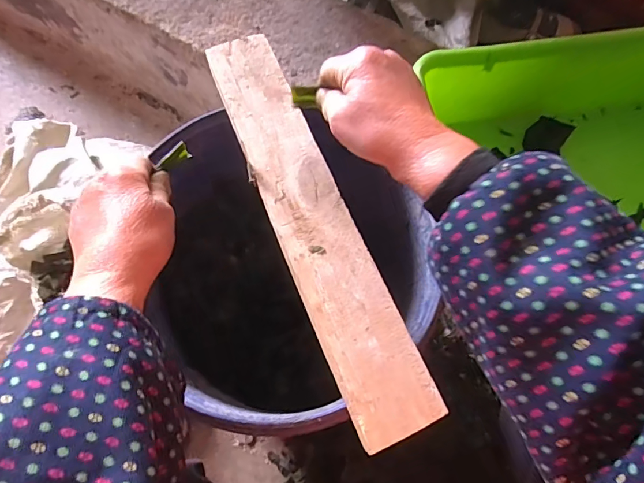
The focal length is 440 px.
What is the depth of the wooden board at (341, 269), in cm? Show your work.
Edges: (220, 45), (408, 436)
Actual size ≈ 35.3 cm
Size in the image = √((408 − 220)² + (436 − 45)²) = 434 px
Depth = focal length × actual size / size in the image = 440 × 35.3 / 434 = 35.8 cm
